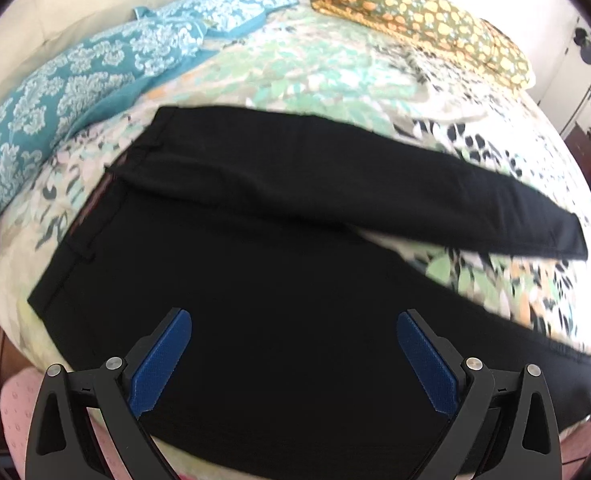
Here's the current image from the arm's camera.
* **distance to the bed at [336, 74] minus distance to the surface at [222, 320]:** 22.6 cm.
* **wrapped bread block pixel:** Can't see any wrapped bread block.
